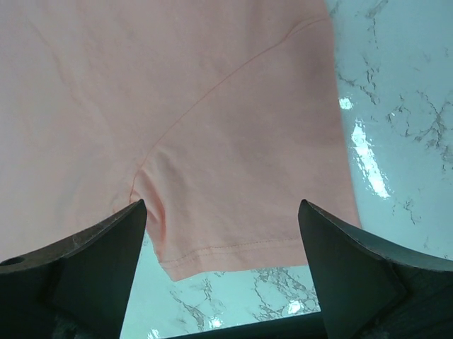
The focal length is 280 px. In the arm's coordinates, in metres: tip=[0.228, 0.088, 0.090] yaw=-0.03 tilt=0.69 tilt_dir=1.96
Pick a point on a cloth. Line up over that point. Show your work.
Cloth: pixel (194, 107)
Going straight down, the gripper lands at: (253, 173)
Error right in the image ≈ -0.050 m
Error up in the image ≈ 0.052 m
Image right, in the arm's axes = (cos(yaw), sin(yaw)) = (cos(-0.03), sin(-0.03)) = (1.000, -0.030)
Image up, in the arm's axes = (-sin(yaw), cos(yaw)) = (0.030, 1.000)
Move = error right · image right + error up · image up = -0.050 · (1.000, -0.030) + 0.052 · (0.030, 1.000) = (-0.048, 0.053) m
Target = tip + move = (0.228, 0.088) + (-0.048, 0.053) = (0.180, 0.141) m
Length of the move = √((-0.048)² + 0.053²) = 0.072 m
Lined up before moving (within 0.02 m)? 0.072 ≥ 0.02, so no
